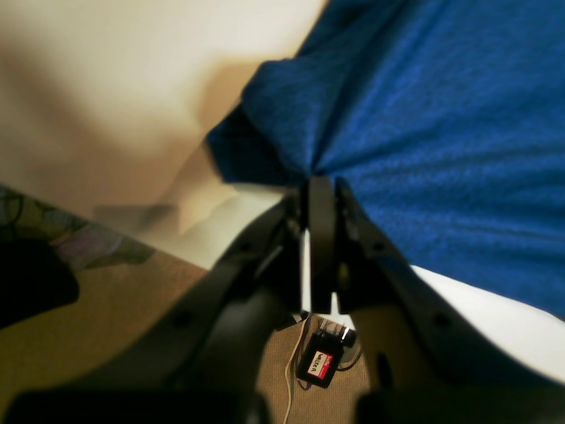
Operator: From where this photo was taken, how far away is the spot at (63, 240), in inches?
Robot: 34.8 in
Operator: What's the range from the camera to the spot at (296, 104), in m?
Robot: 0.145 m
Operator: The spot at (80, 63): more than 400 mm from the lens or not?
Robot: No
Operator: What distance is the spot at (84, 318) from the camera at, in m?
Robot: 1.032 m
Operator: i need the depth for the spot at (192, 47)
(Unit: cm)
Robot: 18.4 cm
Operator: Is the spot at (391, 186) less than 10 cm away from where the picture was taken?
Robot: No
